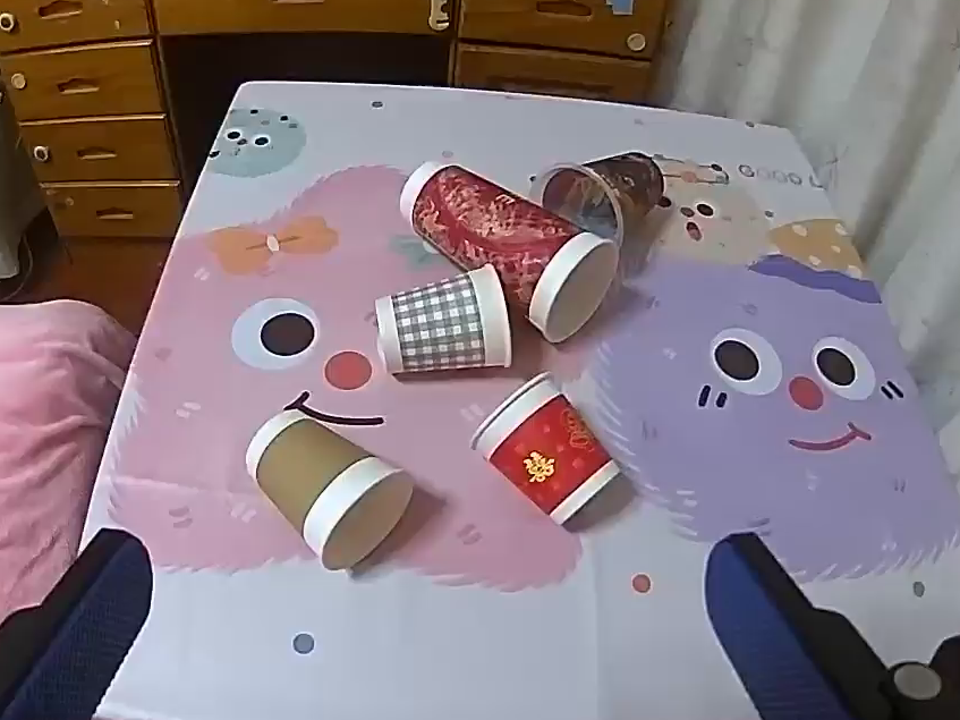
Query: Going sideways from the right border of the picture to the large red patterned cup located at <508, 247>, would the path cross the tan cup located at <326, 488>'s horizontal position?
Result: no
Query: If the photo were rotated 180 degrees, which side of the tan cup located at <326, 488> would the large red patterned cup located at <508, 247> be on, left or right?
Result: left
